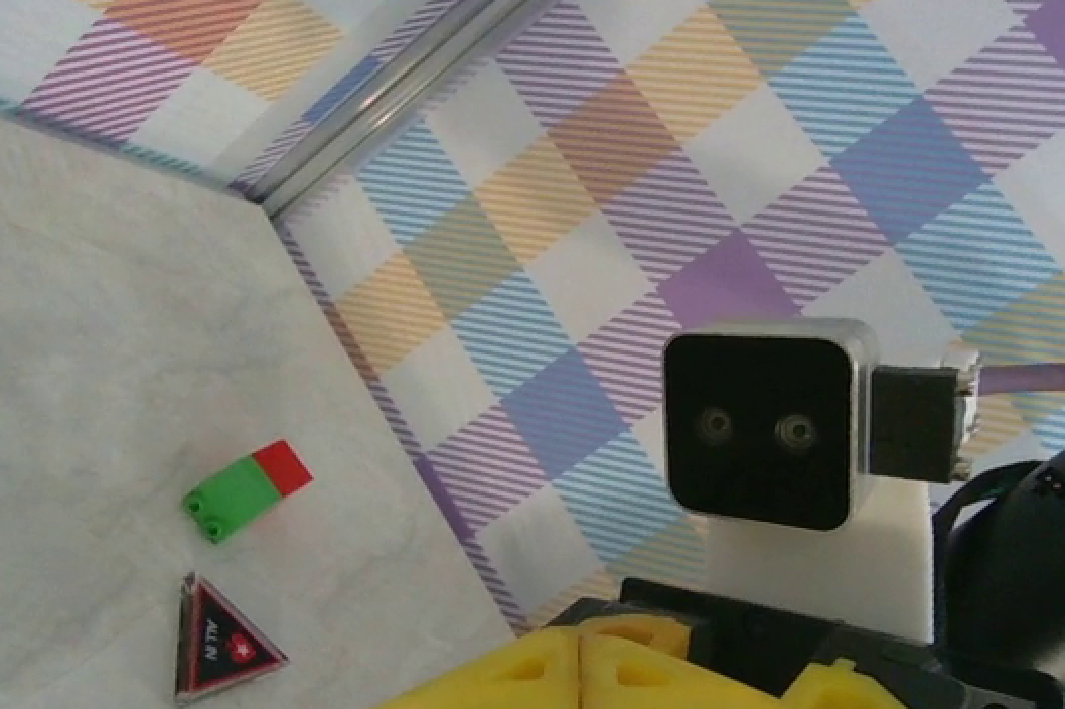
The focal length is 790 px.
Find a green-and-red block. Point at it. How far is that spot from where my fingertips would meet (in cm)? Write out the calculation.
Where the fingertips would meet: at (580, 678), depth ≈ 9.3 cm
Green-and-red block: at (230, 498), depth ≈ 43.0 cm
Forward = object depth − fingertip depth = 43.0 − 9.3 = 33.7 cm
Right of the fingertips ≈ -18.9 cm
Down from the fingertips ≈ 3.0 cm
Total distance = √(forward² + right² + down²) = √(33.7² + (-18.9)² + 3.0²) = 38.8 cm
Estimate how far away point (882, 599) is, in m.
0.163
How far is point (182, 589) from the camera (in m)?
0.392
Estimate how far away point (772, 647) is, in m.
0.163
